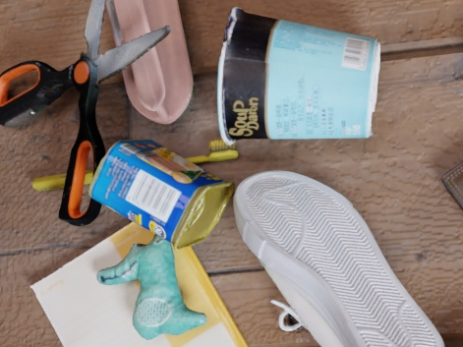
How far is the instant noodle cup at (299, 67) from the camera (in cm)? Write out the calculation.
Edge pixels: (218, 73), (380, 73)
Physical size across the line of sight ≈ 13.1 cm
Size in pixels = 380 − 218 = 162 px
Focal length ≈ 900 px
Depth = focal length × physical size ÷ size in pixels = 900 × 13.1 ÷ 162 = 72.8 cm
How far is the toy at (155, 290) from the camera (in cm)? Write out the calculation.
Edge pixels: (134, 243), (179, 335)
Physical size across the line of sight ≈ 8.7 cm
Size in pixels = √((179 − 134)² + (335 − 243)²) = 102 px
Depth = focal length × physical size ÷ size in pixels = 900 × 8.7 ÷ 102 = 76.8 cm
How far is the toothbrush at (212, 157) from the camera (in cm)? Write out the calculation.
Edge pixels: (31, 182), (235, 147)
Physical size across the line of sight ≈ 18.2 cm
Size in pixels = √((235 − 31)² + (182 − 147)²) = 207 px
Depth = focal length × physical size ÷ size in pixels = 900 × 18.2 ÷ 207 = 79.1 cm
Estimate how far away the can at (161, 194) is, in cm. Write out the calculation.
Edge pixels: (102, 159), (217, 223)
Physical size across the line of sight ≈ 10.7 cm
Size in pixels = √((217 − 102)² + (223 − 159)²) = 132 px
Depth = focal length × physical size ÷ size in pixels = 900 × 10.7 ÷ 132 = 73.0 cm
